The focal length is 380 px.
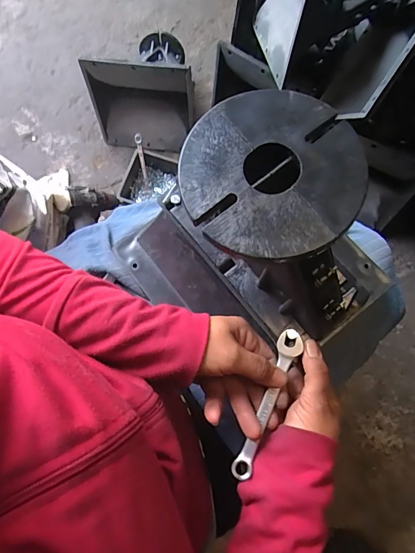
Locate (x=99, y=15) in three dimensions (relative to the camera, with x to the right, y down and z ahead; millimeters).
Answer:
(-315, -763, 1103)

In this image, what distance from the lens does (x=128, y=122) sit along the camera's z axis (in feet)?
3.11

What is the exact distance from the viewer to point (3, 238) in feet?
1.09

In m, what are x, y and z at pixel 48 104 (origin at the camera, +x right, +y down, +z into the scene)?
(-0.427, -0.461, 1.011)

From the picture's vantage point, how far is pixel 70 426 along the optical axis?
0.652ft

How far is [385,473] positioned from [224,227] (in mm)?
773

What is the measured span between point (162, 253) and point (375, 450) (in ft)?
2.14

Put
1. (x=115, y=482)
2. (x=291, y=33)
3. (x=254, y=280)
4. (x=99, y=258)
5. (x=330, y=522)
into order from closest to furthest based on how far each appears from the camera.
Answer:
(x=115, y=482), (x=254, y=280), (x=99, y=258), (x=291, y=33), (x=330, y=522)

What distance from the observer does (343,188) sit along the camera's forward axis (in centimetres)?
23.7

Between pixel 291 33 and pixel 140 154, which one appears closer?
pixel 291 33

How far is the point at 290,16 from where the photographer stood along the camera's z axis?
72.3 centimetres

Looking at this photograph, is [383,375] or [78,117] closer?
[383,375]

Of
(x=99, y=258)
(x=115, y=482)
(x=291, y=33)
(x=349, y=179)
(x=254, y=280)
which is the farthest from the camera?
(x=291, y=33)

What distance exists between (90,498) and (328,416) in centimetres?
21.2

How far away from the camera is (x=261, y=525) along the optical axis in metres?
0.30

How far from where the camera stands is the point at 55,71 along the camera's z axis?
40.27 inches

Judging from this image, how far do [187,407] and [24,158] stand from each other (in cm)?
83.2

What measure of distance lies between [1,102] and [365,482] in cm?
128.6

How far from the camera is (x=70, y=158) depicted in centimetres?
97.7

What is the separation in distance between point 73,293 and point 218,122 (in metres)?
0.18

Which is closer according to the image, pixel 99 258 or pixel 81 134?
pixel 99 258

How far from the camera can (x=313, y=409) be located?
32.3cm

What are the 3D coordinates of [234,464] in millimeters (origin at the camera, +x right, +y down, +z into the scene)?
(24, 165, 332)
